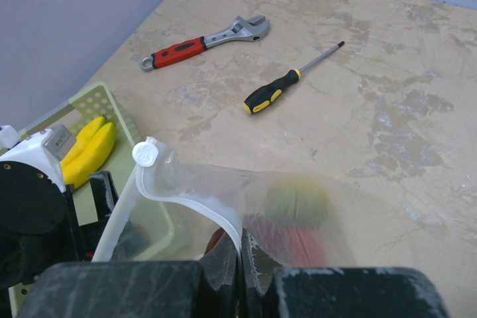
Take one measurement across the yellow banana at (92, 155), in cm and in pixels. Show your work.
Actual size ≈ 3.7 cm
Edge pixels: (84, 148), (102, 164)
Apparent size = √((102 - 84)² + (164 - 148)²) = 24 px
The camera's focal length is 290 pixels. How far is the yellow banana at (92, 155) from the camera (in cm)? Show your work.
Distance = focal length × actual size / apparent size = 290 × 3.7 / 24 = 44.7 cm
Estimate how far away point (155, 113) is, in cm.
50.9
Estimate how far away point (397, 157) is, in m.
0.378
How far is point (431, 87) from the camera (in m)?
0.406
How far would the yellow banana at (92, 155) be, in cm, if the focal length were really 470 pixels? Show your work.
Distance = focal length × actual size / apparent size = 470 × 3.7 / 24 = 72.5 cm
